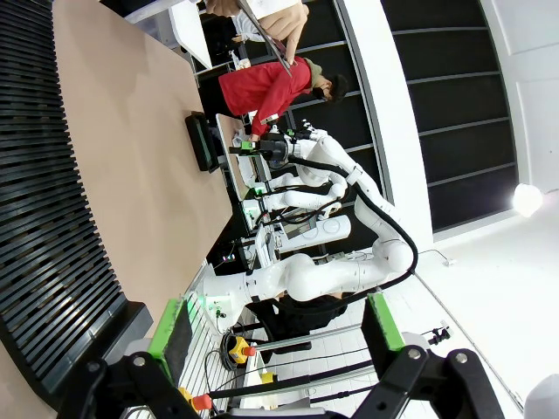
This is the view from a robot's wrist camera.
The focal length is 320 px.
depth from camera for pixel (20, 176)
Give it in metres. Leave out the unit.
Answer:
0.22
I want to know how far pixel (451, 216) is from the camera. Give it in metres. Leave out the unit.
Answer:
5.24
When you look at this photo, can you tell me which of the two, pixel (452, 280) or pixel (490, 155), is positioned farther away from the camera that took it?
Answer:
pixel (490, 155)
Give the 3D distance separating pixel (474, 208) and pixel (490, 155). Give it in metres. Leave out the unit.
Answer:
1.03
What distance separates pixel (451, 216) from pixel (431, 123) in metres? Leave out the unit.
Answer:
1.76
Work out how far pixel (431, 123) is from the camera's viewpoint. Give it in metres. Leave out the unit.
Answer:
4.73
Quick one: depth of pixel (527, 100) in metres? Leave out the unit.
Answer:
3.94
